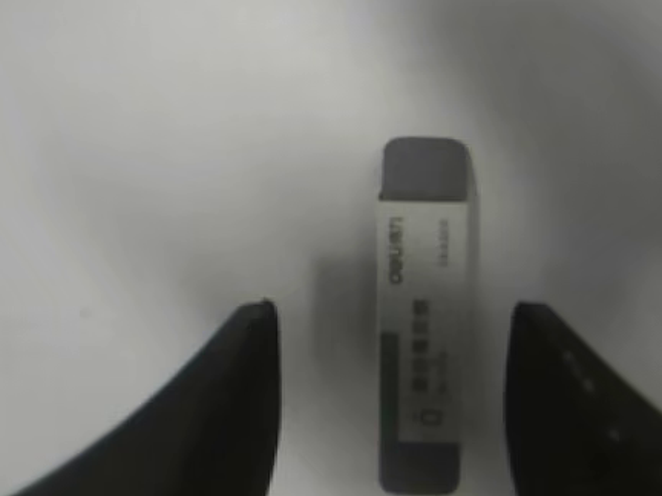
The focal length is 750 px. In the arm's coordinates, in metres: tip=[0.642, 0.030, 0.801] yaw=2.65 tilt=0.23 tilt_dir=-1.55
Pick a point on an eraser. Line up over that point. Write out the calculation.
Eraser: at (422, 331)
Spot straight below the gripper: (404, 326)
Error right in the picture ≈ 0.003 m
Error up in the picture ≈ -0.001 m
Picture right, in the arm's axes = (cos(yaw), sin(yaw)) = (cos(2.65), sin(2.65)) = (-0.882, 0.472)
Picture up, in the arm's axes = (-sin(yaw), cos(yaw)) = (-0.472, -0.882)
Move = error right · picture right + error up · picture up = 0.003 · (-0.882, 0.472) + (-0.001) · (-0.472, -0.882) = (-0.002, 0.002) m
Target = tip + move = (0.642, 0.030) + (-0.002, 0.002) = (0.640, 0.032) m
Distance to move = √((-0.002)² + 0.002²) = 0.003 m
Already lined up (within 0.02 m)? 0.003 < 0.02, so yes
